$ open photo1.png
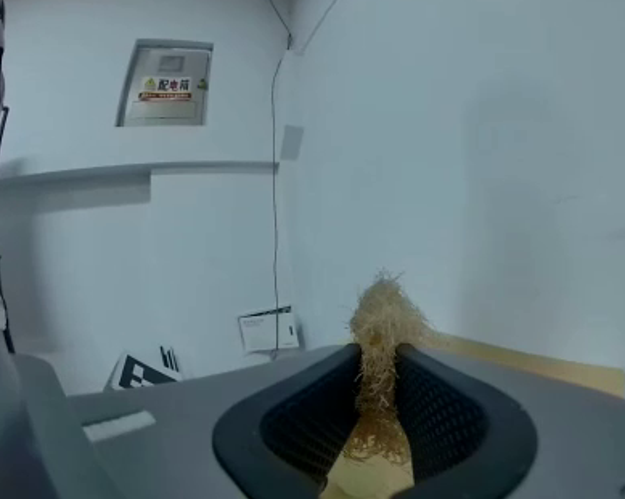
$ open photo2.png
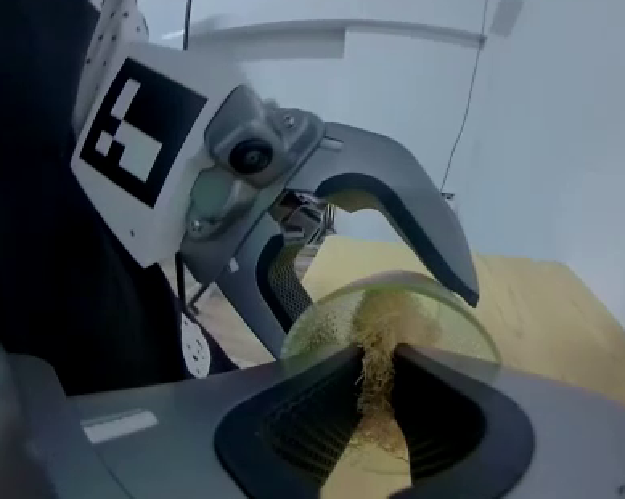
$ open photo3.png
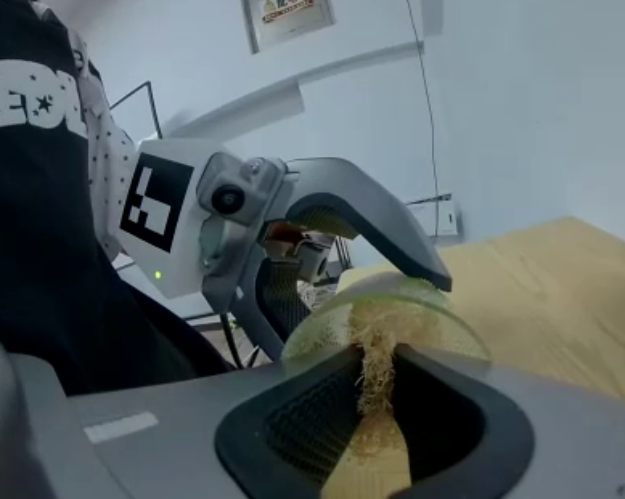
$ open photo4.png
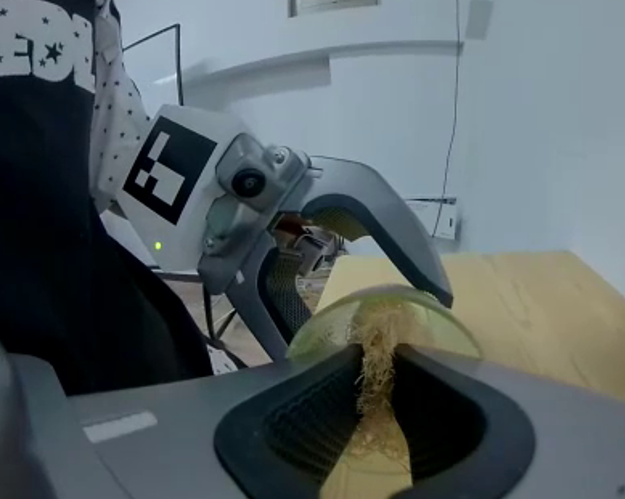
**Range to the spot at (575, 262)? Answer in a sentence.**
Its depth is about 365 mm.

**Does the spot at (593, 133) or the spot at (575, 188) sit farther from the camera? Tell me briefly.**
The spot at (575, 188), I'd say.

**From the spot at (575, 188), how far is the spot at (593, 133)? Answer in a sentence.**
I get 147 mm.

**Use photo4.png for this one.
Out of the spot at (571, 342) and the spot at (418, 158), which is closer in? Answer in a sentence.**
The nearer one is the spot at (571, 342).

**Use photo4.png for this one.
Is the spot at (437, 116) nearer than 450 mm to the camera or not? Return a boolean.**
false

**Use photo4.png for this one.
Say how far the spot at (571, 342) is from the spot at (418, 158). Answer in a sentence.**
They're about 1096 mm apart.

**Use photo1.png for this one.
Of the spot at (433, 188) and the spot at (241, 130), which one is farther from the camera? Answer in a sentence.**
It would be the spot at (241, 130).

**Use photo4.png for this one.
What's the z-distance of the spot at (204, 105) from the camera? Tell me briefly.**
Roughly 1413 mm.

